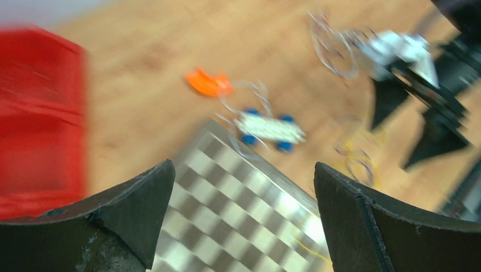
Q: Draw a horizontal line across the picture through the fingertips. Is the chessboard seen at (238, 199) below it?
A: Yes.
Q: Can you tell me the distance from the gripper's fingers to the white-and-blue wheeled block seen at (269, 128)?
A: 27.1 cm.
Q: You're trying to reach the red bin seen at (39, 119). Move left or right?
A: Left.
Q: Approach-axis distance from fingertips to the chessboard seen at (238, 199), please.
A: 8.4 cm.
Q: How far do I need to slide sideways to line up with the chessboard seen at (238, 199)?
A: Left 0.9 cm.
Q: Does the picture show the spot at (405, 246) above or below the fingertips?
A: Below.
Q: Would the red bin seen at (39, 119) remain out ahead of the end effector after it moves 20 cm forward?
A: No.
